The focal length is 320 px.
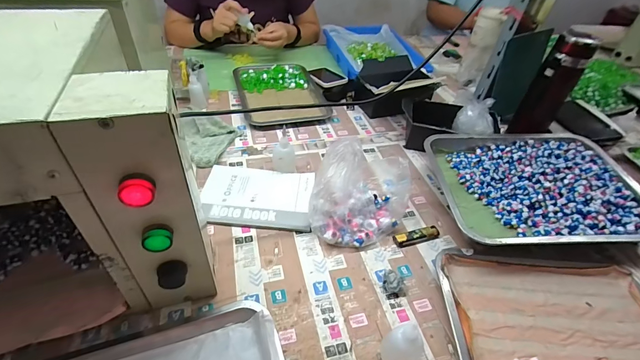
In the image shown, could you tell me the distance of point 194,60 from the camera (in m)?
0.73

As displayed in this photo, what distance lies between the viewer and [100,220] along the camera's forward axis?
0.30 meters

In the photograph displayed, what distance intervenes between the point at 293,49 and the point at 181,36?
0.36 m

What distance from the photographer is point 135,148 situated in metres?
0.26

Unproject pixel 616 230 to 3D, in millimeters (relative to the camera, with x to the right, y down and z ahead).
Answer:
(448, 76, 485)

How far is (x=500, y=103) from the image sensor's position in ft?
2.29

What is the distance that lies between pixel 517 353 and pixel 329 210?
0.31 meters

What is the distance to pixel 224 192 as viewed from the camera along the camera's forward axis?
0.57m

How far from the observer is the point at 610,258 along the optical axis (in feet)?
1.65

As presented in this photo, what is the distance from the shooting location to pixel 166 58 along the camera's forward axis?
784mm

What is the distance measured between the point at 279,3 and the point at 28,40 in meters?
0.84

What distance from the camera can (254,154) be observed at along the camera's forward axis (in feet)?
2.17

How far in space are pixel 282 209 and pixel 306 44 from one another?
0.73 meters

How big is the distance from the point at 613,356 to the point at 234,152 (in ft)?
2.17

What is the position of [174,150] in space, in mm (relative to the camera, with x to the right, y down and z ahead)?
(-123, -25, 274)

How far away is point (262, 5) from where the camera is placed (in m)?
1.03

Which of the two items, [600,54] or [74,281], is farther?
[600,54]

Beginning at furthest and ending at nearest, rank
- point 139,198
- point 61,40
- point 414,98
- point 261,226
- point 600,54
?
1. point 600,54
2. point 414,98
3. point 261,226
4. point 61,40
5. point 139,198

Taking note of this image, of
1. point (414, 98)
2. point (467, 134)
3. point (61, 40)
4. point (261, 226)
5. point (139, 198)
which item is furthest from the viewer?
point (414, 98)

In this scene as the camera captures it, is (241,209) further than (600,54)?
No

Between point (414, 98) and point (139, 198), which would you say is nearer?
point (139, 198)

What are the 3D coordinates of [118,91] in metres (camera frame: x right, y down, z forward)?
(-0.168, -0.074, 0.267)

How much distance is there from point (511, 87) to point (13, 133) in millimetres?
794
